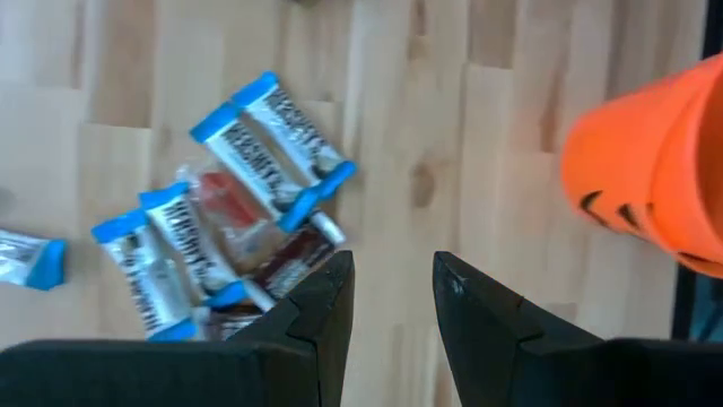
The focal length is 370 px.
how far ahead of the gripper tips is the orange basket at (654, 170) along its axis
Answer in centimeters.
10.6
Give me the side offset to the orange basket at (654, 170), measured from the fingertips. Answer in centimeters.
15.6 to the right
